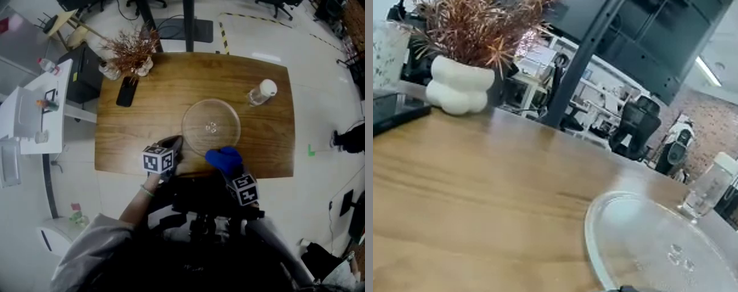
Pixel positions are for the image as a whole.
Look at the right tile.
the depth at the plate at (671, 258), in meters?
about 0.151 meters
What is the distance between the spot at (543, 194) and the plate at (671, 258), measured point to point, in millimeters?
about 168 millimeters
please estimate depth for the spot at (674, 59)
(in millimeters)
about 675 millimeters
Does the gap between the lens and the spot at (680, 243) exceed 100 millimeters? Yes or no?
yes
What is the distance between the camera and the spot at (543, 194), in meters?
about 0.206 meters
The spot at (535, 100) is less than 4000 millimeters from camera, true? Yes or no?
yes
